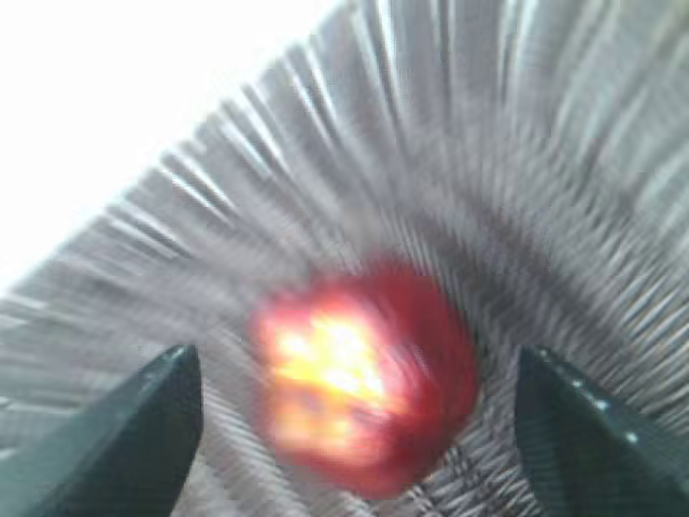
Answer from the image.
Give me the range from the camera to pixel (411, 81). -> 19.2 centimeters
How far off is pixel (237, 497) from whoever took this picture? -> 18.0 centimeters
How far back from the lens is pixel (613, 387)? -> 17.3 centimeters
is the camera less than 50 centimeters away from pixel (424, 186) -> yep
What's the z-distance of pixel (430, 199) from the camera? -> 18.6 centimeters
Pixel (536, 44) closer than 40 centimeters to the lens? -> yep
